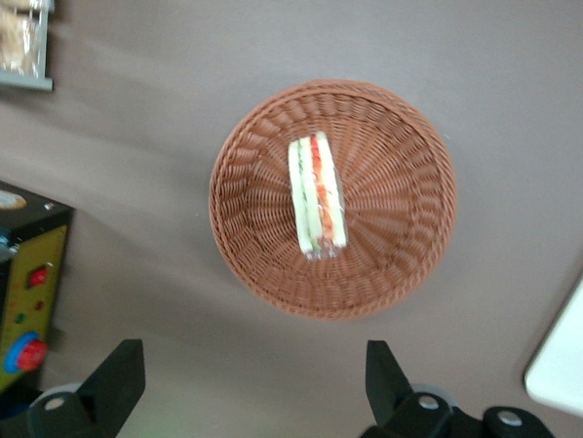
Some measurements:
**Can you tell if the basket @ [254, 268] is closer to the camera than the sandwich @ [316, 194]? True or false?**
False

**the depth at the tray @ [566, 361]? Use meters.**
Estimated at 0.540 meters.

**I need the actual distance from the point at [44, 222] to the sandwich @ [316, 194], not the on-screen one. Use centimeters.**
It comes to 34.2 centimeters.

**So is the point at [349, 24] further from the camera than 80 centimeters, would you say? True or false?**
False

